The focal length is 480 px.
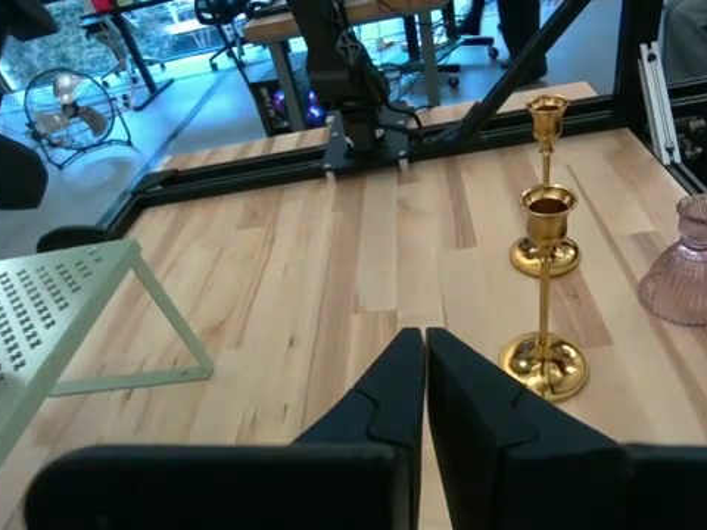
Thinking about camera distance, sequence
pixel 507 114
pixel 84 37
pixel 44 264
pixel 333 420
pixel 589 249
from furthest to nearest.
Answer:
pixel 84 37 → pixel 507 114 → pixel 589 249 → pixel 44 264 → pixel 333 420

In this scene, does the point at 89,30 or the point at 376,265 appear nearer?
the point at 376,265

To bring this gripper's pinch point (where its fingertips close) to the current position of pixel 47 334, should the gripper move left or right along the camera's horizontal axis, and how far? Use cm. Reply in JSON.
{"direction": "left", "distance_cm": 20.6}

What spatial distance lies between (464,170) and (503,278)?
236mm

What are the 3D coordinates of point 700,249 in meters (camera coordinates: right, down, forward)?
(0.272, -0.012, 0.356)

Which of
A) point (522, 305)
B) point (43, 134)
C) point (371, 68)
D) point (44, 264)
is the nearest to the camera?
point (44, 264)

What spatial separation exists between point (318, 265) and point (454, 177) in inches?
9.19

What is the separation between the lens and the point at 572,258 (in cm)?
46.4

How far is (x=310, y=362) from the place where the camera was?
1.467 feet

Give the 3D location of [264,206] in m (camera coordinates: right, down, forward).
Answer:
(-0.129, -0.085, 0.709)

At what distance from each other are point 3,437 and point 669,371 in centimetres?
43.3

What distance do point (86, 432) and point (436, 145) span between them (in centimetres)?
55.2

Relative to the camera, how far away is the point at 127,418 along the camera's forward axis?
0.446 meters

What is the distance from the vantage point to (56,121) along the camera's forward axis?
403.6cm

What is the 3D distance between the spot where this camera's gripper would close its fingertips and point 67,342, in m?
0.276

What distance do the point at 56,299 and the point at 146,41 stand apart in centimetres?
528.6

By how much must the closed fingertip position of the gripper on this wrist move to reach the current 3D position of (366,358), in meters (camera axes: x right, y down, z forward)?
(-0.005, 0.065, 0.326)

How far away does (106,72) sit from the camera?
4564 millimetres

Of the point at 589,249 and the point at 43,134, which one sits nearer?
the point at 589,249

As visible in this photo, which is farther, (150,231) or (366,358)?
(150,231)

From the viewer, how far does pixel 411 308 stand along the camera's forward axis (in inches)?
18.50

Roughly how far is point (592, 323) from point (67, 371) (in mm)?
529

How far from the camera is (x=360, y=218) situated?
62.3cm

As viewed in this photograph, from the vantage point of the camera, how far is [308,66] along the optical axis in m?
0.624

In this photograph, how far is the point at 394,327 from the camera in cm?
45.6

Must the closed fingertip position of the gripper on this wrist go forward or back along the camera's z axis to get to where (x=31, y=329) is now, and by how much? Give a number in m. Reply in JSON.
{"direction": "forward", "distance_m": 0.207}

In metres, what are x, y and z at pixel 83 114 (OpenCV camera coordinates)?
(-2.214, -1.240, 4.039)
